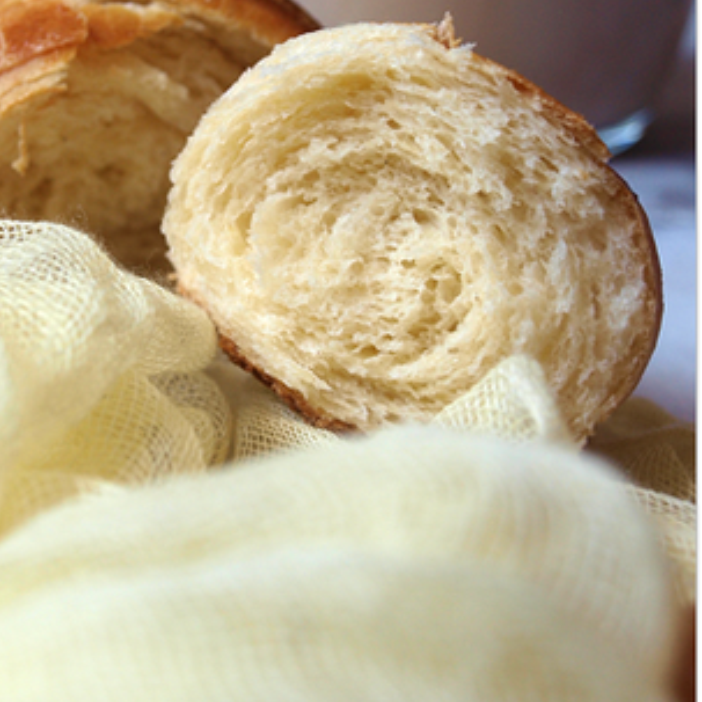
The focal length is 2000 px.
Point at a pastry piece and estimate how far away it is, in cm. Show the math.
Pixel: (411, 232)
Edge pixels: (179, 163), (656, 306)
Span in pixels = sqrt((656 - 179)^2 + (306 - 163)^2) = 498 px
Physical span: about 6.9 cm
Distance = focal length * physical span / span in pixels = 2000 * 6.9 / 498 = 27.7 cm
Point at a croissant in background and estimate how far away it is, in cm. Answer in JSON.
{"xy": [77, 86], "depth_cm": 30.4}
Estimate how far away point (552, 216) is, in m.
0.267
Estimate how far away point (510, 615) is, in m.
0.218
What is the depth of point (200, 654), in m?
0.217
